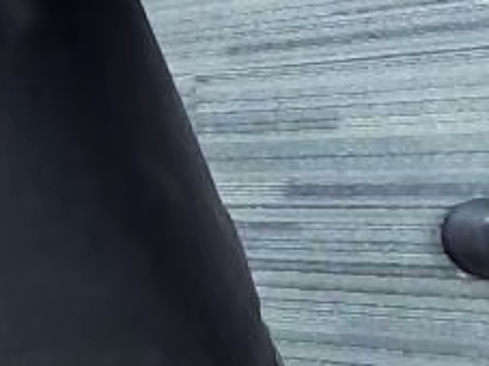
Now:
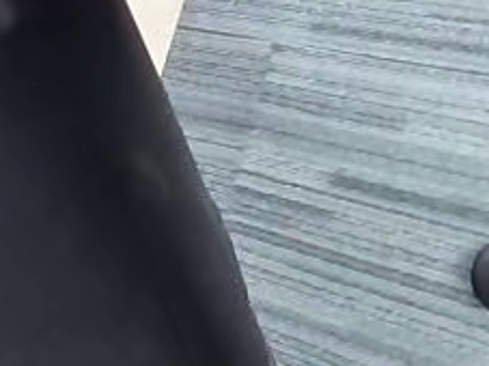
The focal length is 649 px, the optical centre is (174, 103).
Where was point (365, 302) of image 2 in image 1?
[349, 302]
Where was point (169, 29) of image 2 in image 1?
hidden
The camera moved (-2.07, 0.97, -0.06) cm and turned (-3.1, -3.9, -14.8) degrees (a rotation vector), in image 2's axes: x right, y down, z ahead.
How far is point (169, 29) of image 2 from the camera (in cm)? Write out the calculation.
Same point in image 1: hidden, so can't triangulate
Estimated depth: about 71.7 cm
